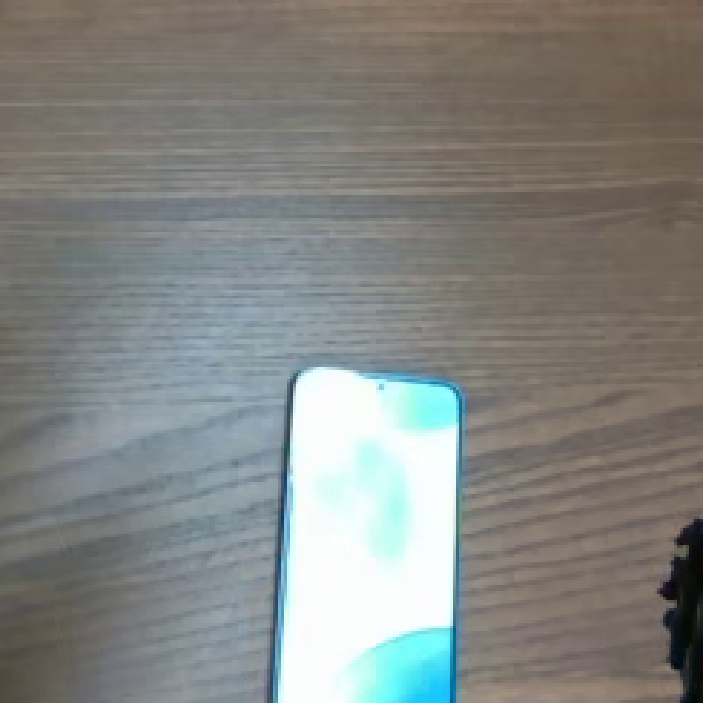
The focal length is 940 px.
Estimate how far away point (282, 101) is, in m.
0.439
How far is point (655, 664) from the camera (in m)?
0.406
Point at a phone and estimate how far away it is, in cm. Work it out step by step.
Location: (362, 690)
Endpoints: (281, 564), (459, 569)
Apparent size = √((459 − 281)² + (569 − 564)²) = 178 px
Physical size ≈ 7.6 cm
Depth = focal length × physical size / apparent size = 940 × 7.6 / 178 = 40.1 cm
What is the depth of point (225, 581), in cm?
38.3
